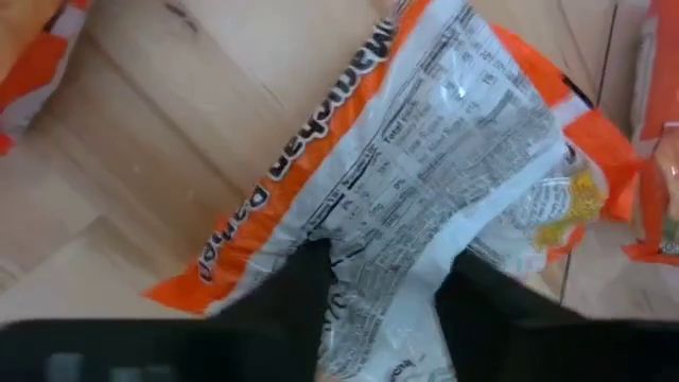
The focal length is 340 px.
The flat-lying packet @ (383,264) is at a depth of 0.089m.
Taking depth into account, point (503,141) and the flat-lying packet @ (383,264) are 0.042m apart.
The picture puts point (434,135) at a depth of 0.081m.
